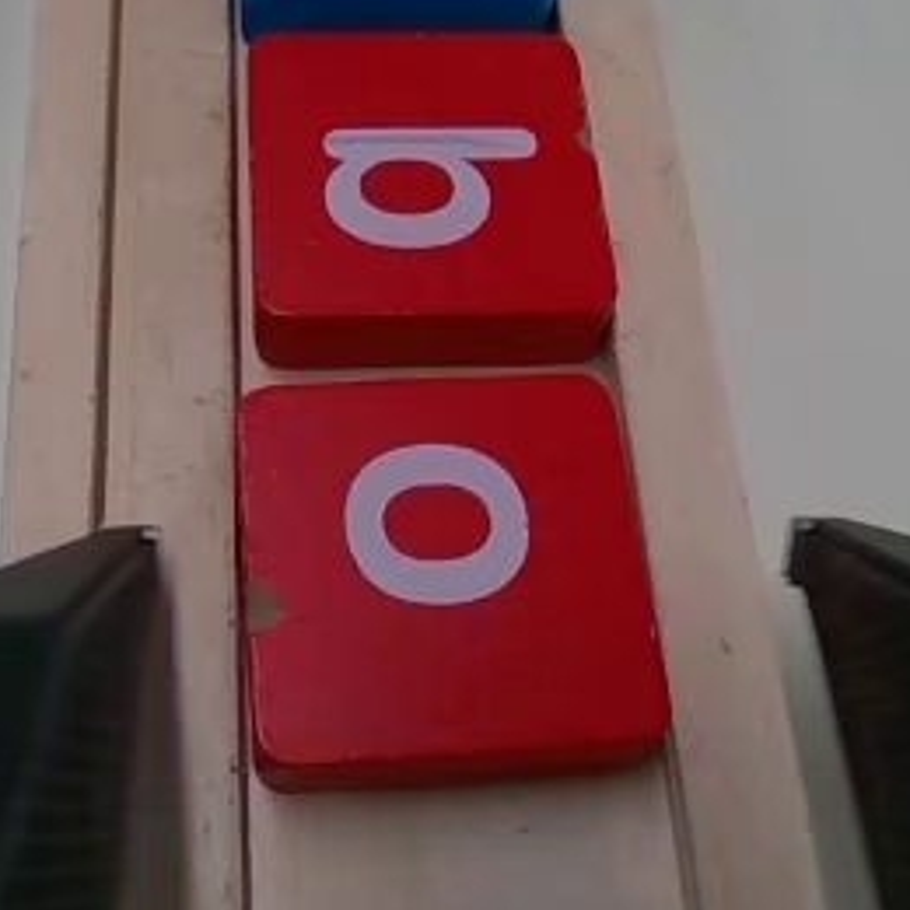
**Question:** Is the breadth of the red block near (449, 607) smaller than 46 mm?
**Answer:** yes

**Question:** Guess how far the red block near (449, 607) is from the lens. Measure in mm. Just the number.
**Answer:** 105

